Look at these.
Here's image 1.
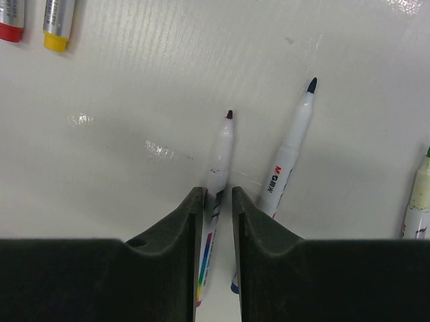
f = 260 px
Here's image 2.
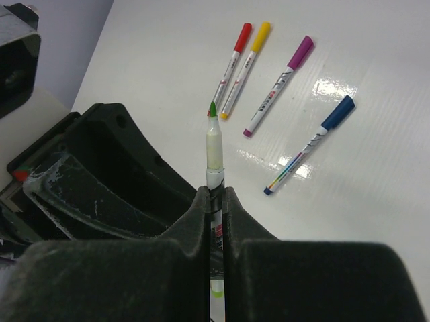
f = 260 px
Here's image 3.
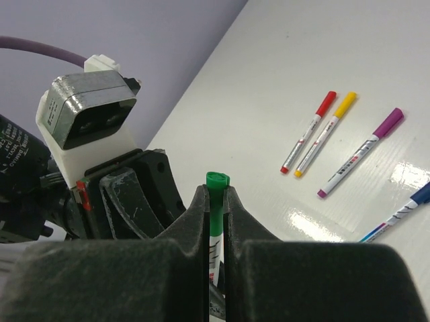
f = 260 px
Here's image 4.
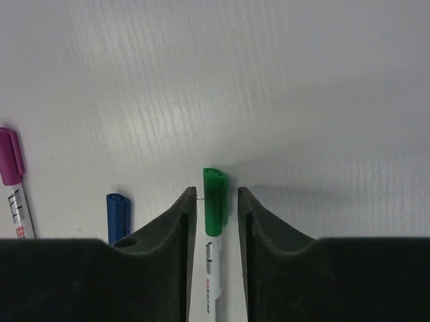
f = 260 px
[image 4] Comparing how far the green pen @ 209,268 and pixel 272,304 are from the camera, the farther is the green pen @ 209,268.
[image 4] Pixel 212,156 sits 16 centimetres from the camera.
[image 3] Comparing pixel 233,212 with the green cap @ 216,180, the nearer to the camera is pixel 233,212.
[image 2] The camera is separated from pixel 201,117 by 40 centimetres.
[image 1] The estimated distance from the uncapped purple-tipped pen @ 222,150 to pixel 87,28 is 9 centimetres.
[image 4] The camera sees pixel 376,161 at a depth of 14 centimetres.
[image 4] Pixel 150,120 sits 16 centimetres from the camera.
